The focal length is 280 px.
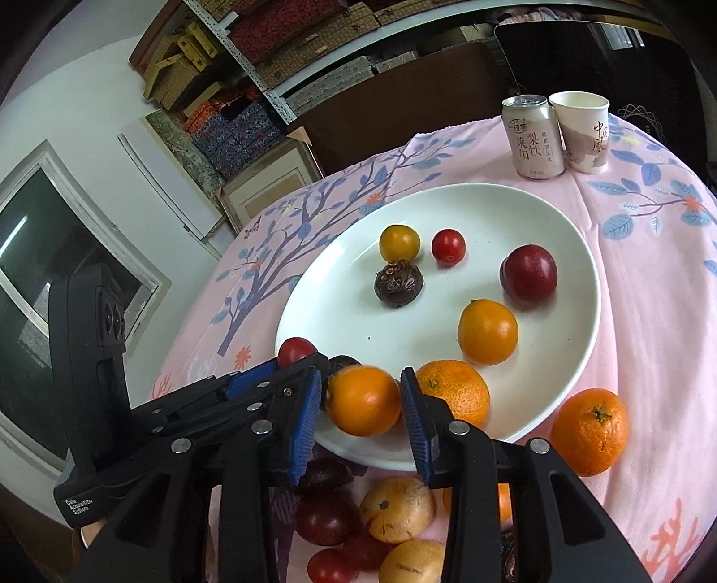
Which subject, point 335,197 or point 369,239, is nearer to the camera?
point 369,239

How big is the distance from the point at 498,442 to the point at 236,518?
7.7cm

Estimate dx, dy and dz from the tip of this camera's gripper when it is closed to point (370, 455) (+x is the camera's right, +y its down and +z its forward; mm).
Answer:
(4, 43, 3)

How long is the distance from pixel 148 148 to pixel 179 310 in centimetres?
89.5

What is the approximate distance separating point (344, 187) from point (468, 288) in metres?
0.343

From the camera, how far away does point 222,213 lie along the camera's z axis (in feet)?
4.590

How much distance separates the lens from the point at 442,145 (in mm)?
385

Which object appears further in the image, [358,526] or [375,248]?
[375,248]

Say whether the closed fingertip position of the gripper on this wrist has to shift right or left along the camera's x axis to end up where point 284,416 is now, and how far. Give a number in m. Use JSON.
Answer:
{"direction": "left", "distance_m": 0.027}

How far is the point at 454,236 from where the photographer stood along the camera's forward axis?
208mm

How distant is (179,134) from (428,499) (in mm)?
1796

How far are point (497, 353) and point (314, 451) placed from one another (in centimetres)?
14.7

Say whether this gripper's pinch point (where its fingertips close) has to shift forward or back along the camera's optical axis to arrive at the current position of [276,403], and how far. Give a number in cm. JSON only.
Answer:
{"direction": "back", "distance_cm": 3.5}

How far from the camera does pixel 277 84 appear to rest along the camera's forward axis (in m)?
0.842

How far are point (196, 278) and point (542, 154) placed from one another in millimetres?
1486

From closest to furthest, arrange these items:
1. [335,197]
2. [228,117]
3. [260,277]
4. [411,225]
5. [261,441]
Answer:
[261,441] → [411,225] → [260,277] → [335,197] → [228,117]

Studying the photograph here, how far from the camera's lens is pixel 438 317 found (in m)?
0.202

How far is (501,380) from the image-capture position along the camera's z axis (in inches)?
5.84

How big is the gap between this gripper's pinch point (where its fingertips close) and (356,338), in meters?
0.101

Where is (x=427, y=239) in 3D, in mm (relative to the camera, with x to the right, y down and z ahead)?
(65, -64, 258)

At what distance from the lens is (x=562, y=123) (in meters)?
0.181

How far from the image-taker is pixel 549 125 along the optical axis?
0.185m

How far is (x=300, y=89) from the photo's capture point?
34.91 inches

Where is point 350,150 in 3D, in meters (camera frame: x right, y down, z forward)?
(-0.044, -0.649, 1.025)

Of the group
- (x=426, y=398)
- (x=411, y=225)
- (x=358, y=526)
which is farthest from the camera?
(x=411, y=225)

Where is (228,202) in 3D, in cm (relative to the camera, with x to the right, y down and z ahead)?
(-72.2, -56.4, 130.9)
